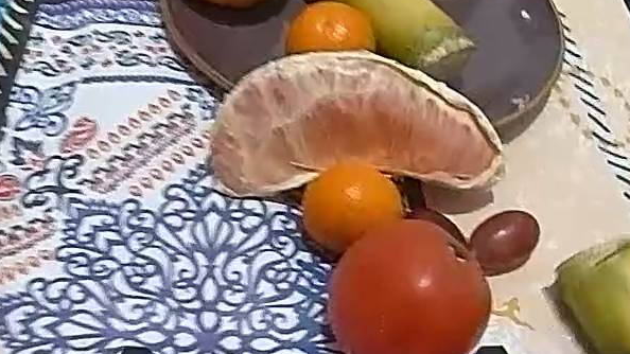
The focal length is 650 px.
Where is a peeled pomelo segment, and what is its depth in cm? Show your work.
Pixel: (355, 138)
Opposite edges: (212, 125), (488, 119)
Span in pixels = sqrt((488 - 212)^2 + (125 - 119)^2) = 276 px
Physical span ≈ 10.0 cm
Distance = focal length * physical span / span in pixels = 650 * 10.0 / 276 = 23.6 cm
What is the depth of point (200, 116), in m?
0.253
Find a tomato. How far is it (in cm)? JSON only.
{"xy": [410, 299], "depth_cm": 17.4}
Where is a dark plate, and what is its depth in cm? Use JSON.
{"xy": [513, 32], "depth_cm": 30.9}
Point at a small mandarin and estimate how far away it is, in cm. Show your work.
Pixel: (330, 29)
Opposite edges: (287, 29), (370, 24)
Span in pixels = sqrt((370 - 287)^2 + (29 - 24)^2) = 83 px
Physical span ≈ 3.4 cm
Distance = focal length * physical span / span in pixels = 650 * 3.4 / 83 = 26.6 cm
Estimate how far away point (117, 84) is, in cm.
25.3
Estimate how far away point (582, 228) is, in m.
0.248
